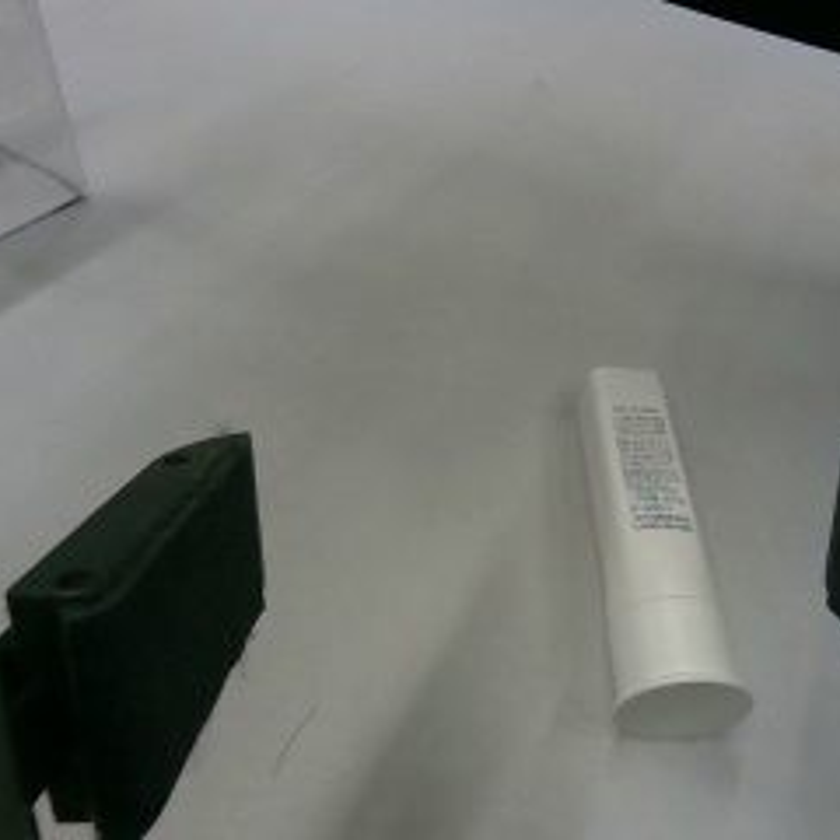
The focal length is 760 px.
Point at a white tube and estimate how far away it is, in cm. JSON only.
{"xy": [684, 698], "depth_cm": 14.1}
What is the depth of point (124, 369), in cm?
20.5
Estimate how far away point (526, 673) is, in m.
0.161
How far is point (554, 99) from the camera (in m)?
0.345
